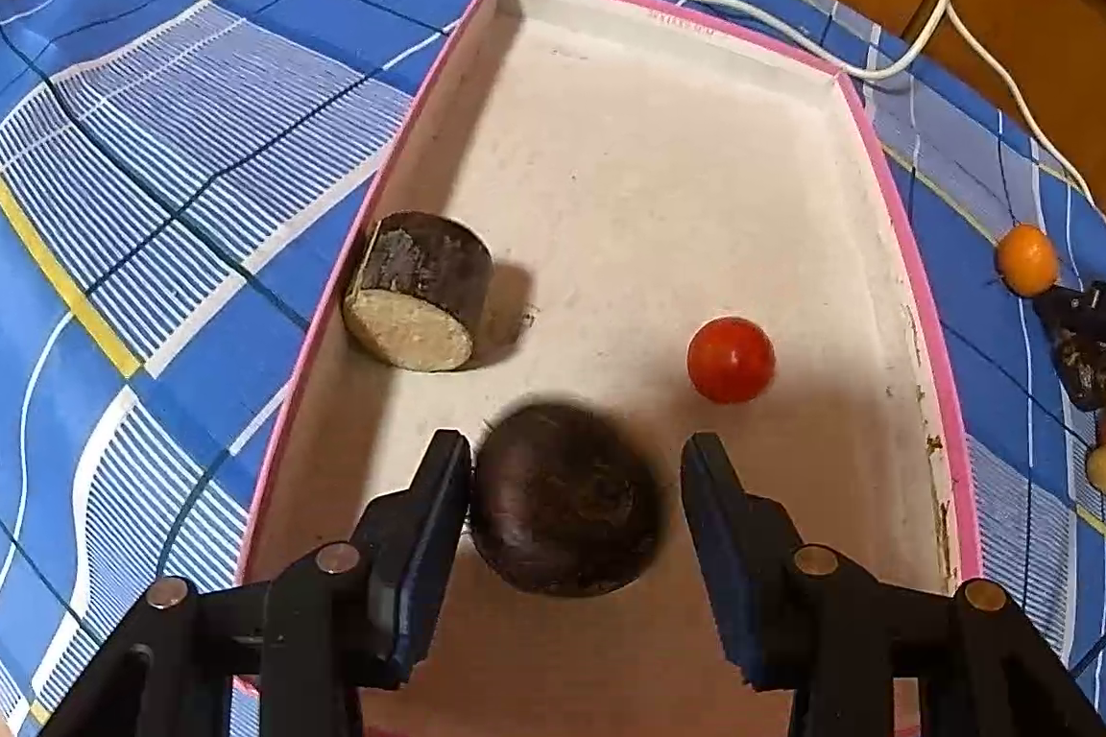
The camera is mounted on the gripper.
Prompt: If the small red tomato at column 731, row 357 were pushed straight away from the dark brown round fruit at column 565, row 500, which way would it move from the camera's view, right or left?
[a] left [b] right
Response: b

Prompt: In pixel coordinates with the origin at the top-left and y increasing downward, which has the larger y value: the small red tomato at column 731, row 357 or the dark brown round fruit at column 565, row 500?
[a] the small red tomato [b] the dark brown round fruit
Response: b

Prompt: The arm nudges the dark brown round fruit at column 565, row 500 directly toward the small red tomato at column 731, row 357. In which image direction does the dark brown round fruit at column 565, row 500 move, left or right?
[a] left [b] right
Response: b

Prompt: Under the rule 'ignore the dark brown round fruit at column 565, row 500 unless it is the nearer of it and the small red tomato at column 731, row 357 to the lens', is the dark brown round fruit at column 565, row 500 ignored?
[a] yes [b] no
Response: b

Prompt: Of the small red tomato at column 731, row 357 and the dark brown round fruit at column 565, row 500, is the dark brown round fruit at column 565, row 500 the one that isn't nearer the camera?
[a] yes [b] no
Response: b

